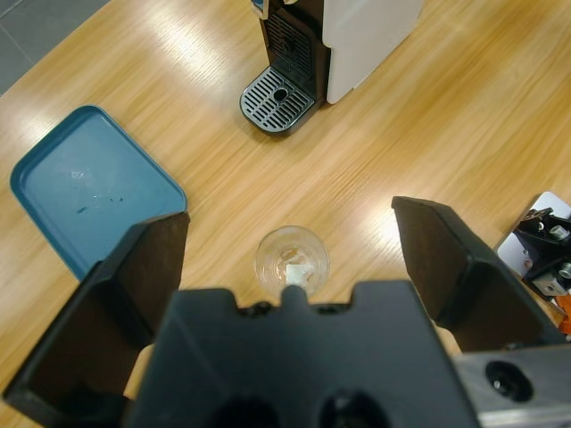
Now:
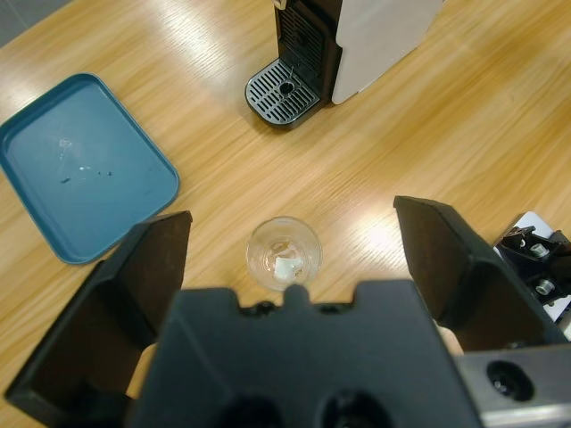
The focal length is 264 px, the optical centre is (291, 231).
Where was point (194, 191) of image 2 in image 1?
[201, 207]
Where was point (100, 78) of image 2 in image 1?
[102, 108]
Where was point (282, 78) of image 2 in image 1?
[275, 85]
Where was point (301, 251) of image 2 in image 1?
[310, 256]
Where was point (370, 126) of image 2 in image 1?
[369, 121]
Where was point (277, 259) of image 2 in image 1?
[288, 266]
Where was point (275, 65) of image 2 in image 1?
[267, 73]
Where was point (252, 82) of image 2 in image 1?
[246, 93]
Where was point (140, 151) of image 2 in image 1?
[147, 173]
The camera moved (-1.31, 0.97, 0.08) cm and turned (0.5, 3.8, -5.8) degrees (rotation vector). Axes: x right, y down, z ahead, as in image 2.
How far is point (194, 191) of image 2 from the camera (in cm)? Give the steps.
Same point in image 1: (201, 207)
Lens distortion: small
Corrected for the turn = (201, 207) rotated by (-0.5, -3.8, 5.8) degrees = (184, 199)
Shift in x = 184 - 194 = -10 px
Pixels from centre = 184 - 291 = -107 px
Depth = (focal length · move right - pixels from centre · move ahead) / shift = (264 · (-1.31) - (-107) · 0.08) / (-10) = (-345.84 - (-8.56)) / (-10) = -337.28 / (-10) = 33.7 cm
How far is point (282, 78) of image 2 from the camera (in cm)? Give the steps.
Same point in image 1: (275, 85)
Lens distortion: small
Corrected for the turn = (275, 85) rotated by (-0.5, -3.8, 5.8) degrees = (272, 86)
Shift in x = 272 - 282 = -10 px
Pixels from centre = 272 - 291 = -19 px
Depth = (focal length · move right - pixels from centre · move ahead) / shift = (264 · (-1.31) - (-19) · 0.08) / (-10) = (-345.84 - (-1.52)) / (-10) = -344.32 / (-10) = 34.4 cm
